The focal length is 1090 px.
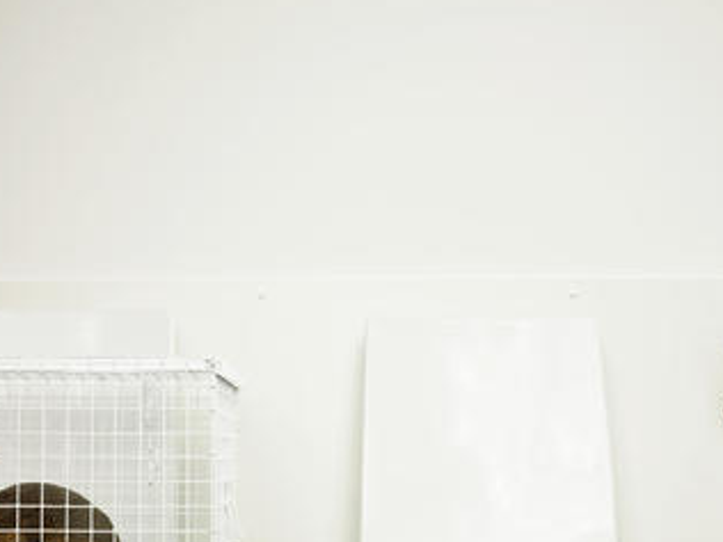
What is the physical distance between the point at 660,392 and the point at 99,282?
1.11 metres

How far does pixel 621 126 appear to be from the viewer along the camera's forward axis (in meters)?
2.26

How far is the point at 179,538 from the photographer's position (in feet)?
6.50

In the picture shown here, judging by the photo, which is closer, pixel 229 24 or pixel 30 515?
pixel 30 515

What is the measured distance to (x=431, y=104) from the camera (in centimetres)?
224

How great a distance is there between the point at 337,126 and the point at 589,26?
55cm

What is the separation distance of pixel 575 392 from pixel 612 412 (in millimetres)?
145

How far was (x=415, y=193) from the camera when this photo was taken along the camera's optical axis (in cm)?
222

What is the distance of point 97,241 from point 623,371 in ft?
3.50

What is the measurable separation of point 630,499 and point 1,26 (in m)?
1.57

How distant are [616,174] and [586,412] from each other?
501 millimetres

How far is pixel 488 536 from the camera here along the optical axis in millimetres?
1962

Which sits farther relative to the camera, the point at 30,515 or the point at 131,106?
the point at 131,106

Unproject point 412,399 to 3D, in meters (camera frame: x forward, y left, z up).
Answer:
(2.04, -0.09, -0.24)

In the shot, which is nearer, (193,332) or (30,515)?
(30,515)

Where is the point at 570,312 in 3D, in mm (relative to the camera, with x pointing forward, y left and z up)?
(2184, -403, -81)

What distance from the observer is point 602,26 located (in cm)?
228

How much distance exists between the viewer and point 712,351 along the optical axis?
218 centimetres

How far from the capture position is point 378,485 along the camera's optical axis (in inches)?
77.9

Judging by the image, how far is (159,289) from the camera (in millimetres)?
2144

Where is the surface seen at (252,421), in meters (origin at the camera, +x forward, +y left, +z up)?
(2.11, 0.21, -0.29)
